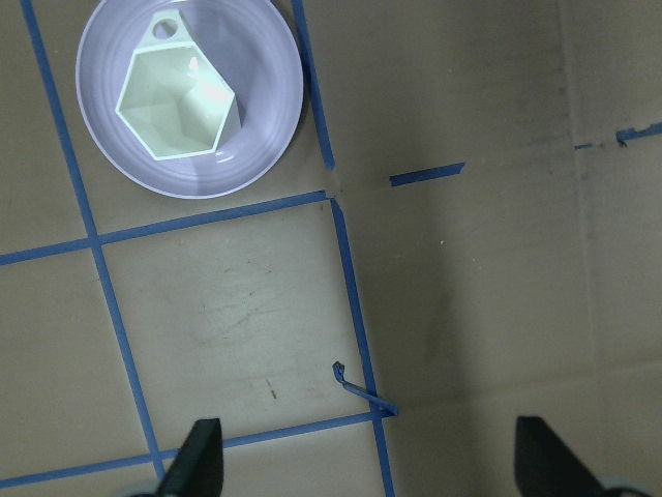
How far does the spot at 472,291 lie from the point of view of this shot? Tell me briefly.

48.9 centimeters from the camera.

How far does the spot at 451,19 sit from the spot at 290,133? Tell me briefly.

Somewhere around 18.2 centimeters.

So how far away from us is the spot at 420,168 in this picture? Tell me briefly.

Roughly 46.4 centimeters.

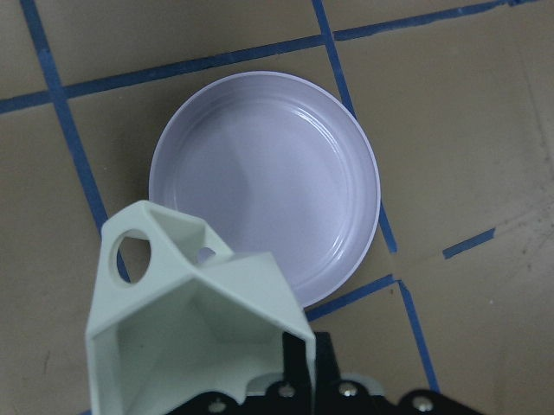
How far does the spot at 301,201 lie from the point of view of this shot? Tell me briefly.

36.2 centimeters from the camera.

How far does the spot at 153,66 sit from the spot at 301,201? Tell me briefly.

Somewhere around 16.9 centimeters.

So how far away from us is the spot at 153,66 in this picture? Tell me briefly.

Roughly 32.6 centimeters.

